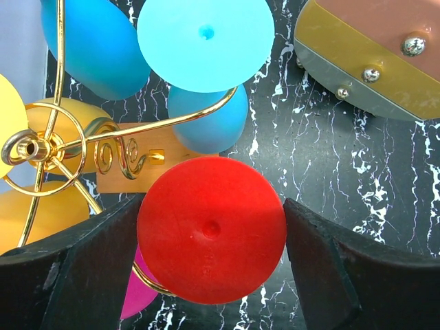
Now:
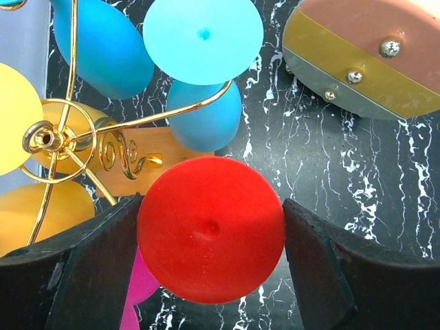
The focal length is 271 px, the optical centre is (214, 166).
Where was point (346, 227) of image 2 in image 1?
[354, 230]
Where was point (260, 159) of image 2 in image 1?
[266, 158]
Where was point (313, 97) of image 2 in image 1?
[324, 93]
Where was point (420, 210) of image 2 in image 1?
[433, 214]
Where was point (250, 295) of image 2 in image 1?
[252, 296]
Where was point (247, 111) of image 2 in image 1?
[254, 106]
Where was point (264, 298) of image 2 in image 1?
[266, 299]
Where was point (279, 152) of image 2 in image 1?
[286, 150]
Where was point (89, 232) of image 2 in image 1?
on the gripper
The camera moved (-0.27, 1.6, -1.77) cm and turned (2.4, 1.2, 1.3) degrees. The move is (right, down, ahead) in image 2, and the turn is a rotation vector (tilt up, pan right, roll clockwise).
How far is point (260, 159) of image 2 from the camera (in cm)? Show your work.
Match in image 1: (266, 158)
Lens distortion: small
Without the rotation = (266, 158) rotated by (-2.4, -1.2, -1.3) degrees = (260, 168)
Parallax in y = 168 - 159 = 9 px, too small to triangulate
Depth ≈ 49.0 cm
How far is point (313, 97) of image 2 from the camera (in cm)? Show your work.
Match in image 1: (324, 93)
Lens distortion: small
Without the rotation = (324, 93) rotated by (-2.4, -1.2, -1.3) degrees = (315, 103)
Parallax in y = 103 - 97 = 6 px, too small to triangulate
Depth ≈ 49.4 cm
